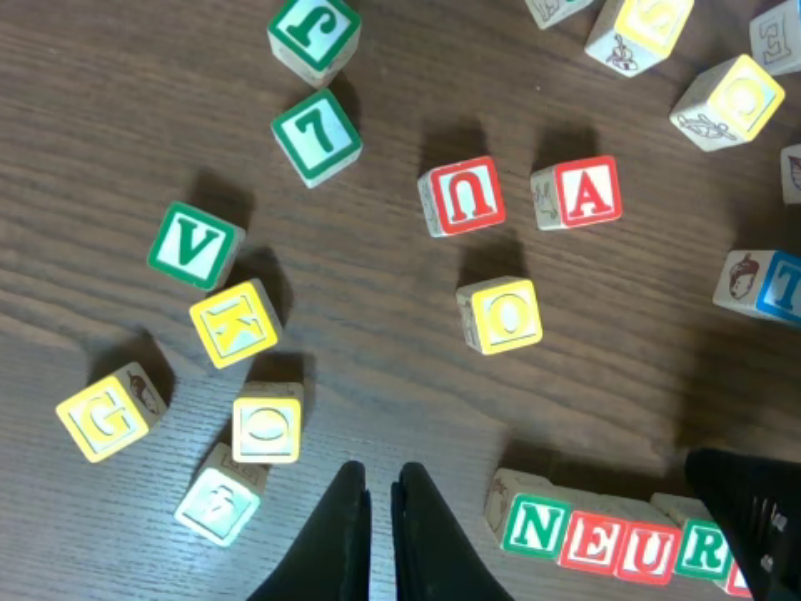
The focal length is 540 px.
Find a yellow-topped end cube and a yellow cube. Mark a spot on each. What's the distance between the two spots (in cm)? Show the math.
Yellow-topped end cube: at (112, 411), depth: about 23.5 cm
Yellow cube: at (234, 318), depth: about 23.6 cm
Difference across the image: about 6.7 cm
Depth difference = 23.6 - 23.5 = 0.1 cm
Straight-line distance = sqrt(difference across the image^2 + depth difference^2) = sqrt(6.7^2 + 0.1^2) = 6.7 cm
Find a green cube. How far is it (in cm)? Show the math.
Pixel: (194, 249)
Edge pixels: (160, 231), (230, 263)
Apparent size = sqrt((230 - 160)^2 + (263 - 231)^2) = 77 px
True size: about 3.2 cm
Depth = focal length * true size / apparent size = 540 * 3.2 / 77 = 22.4 cm
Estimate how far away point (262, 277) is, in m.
0.266
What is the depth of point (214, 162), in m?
0.259
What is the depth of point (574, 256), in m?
0.281
